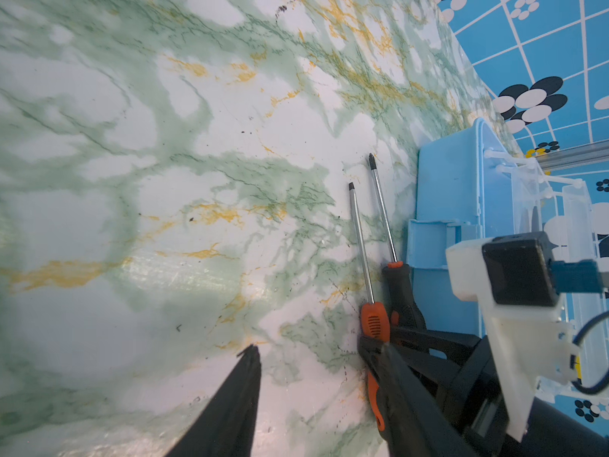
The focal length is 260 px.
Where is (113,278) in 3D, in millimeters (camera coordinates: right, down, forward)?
(-88, 21, 126)

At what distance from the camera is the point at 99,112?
4.92 inches

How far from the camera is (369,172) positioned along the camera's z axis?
0.245m

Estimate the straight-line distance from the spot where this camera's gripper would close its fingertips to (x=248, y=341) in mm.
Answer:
80

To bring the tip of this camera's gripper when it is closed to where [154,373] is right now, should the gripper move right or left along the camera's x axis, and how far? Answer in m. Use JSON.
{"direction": "left", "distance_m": 0.078}

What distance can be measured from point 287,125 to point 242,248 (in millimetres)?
91

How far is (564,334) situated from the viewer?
11.8 cm

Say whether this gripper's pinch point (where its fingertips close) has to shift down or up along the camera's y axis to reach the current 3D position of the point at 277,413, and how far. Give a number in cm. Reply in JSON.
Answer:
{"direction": "down", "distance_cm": 6.5}

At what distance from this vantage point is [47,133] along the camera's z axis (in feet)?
0.376

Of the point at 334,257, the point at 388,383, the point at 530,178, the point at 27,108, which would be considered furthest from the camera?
the point at 530,178

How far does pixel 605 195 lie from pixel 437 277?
2.336 ft

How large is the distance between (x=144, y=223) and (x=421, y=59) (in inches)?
14.74

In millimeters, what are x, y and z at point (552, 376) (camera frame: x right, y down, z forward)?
(124, 69, 125)

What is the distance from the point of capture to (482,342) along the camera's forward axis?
176 mm

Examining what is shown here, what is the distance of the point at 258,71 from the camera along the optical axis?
0.177 metres

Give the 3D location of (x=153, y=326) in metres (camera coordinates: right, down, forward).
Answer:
(-0.075, 0.045, 0.135)

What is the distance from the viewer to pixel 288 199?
18.7 centimetres

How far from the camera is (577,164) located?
63.3 centimetres

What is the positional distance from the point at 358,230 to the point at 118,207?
0.170m

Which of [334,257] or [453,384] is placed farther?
[334,257]

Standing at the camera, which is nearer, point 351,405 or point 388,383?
point 388,383

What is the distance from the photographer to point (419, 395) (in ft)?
0.232

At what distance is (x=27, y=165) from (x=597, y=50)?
77.0 cm

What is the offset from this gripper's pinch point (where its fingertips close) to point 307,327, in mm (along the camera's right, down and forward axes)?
(-2, 22, 93)

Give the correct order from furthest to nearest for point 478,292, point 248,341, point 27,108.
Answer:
1. point 248,341
2. point 478,292
3. point 27,108

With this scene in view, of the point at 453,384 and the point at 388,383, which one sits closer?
the point at 388,383

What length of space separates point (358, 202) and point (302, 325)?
0.111m
